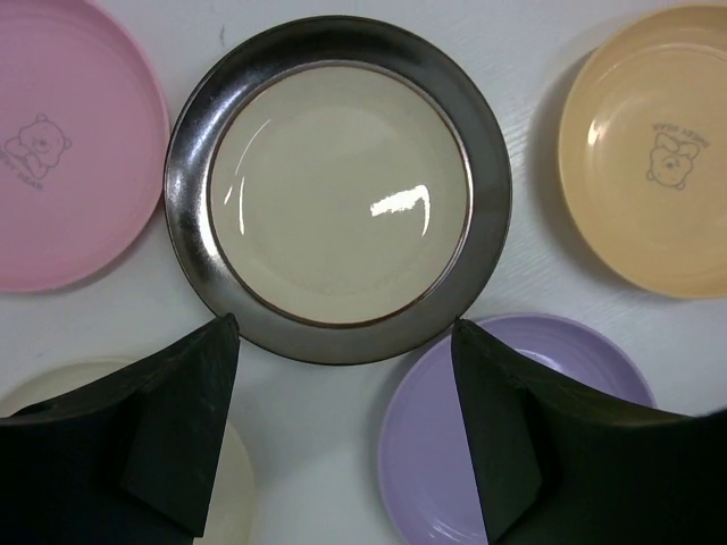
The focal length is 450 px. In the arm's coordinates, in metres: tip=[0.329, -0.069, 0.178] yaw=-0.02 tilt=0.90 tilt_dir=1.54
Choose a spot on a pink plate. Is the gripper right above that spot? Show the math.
Pink plate: at (84, 119)
Where the gripper would land: (354, 306)
Gap right in the picture ≈ -0.183 m
Gap up in the picture ≈ 0.131 m
Picture right, in the arm's axes = (cos(yaw), sin(yaw)) = (cos(-0.02), sin(-0.02)) = (1.000, -0.020)
Picture up, in the arm's axes = (-sin(yaw), cos(yaw)) = (0.020, 1.000)
Move = gap right × picture right + gap up × picture up = -0.183 × (1.000, -0.020) + 0.131 × (0.020, 1.000) = (-0.180, 0.135) m
Target = tip + move = (0.329, -0.069) + (-0.180, 0.135) = (0.149, 0.066) m
Length of the move = √((-0.180)² + 0.135²) = 0.225 m
Lined up (within 0.02 m)? 0.225 ≥ 0.02, so no
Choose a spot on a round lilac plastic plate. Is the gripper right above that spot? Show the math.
Round lilac plastic plate: at (427, 485)
Where the gripper would land: (354, 306)
Gap right in the picture ≈ 0.050 m
Gap up in the picture ≈ -0.128 m
Picture right, in the arm's axes = (cos(yaw), sin(yaw)) = (cos(-0.02), sin(-0.02)) = (1.000, -0.020)
Picture up, in the arm's axes = (-sin(yaw), cos(yaw)) = (0.020, 1.000)
Move = gap right × picture right + gap up × picture up = 0.050 × (1.000, -0.020) + (-0.128) × (0.020, 1.000) = (0.047, -0.129) m
Target = tip + move = (0.329, -0.069) + (0.047, -0.129) = (0.376, -0.198) m
Length of the move = √(0.047² + (-0.129)²) = 0.137 m
Lined up (within 0.02 m)? 0.137 ≥ 0.02, so no
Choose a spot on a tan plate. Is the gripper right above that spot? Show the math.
Tan plate: at (642, 144)
Where the gripper would land: (354, 306)
Gap right in the picture ≈ 0.209 m
Gap up in the picture ≈ 0.113 m
Picture right, in the arm's axes = (cos(yaw), sin(yaw)) = (cos(-0.02), sin(-0.02)) = (1.000, -0.020)
Picture up, in the arm's axes = (-sin(yaw), cos(yaw)) = (0.020, 1.000)
Move = gap right × picture right + gap up × picture up = 0.209 × (1.000, -0.020) + 0.113 × (0.020, 1.000) = (0.211, 0.109) m
Target = tip + move = (0.329, -0.069) + (0.211, 0.109) = (0.540, 0.040) m
Length of the move = √(0.211² + 0.109²) = 0.237 m
Lined up (within 0.02 m)? 0.237 ≥ 0.02, so no
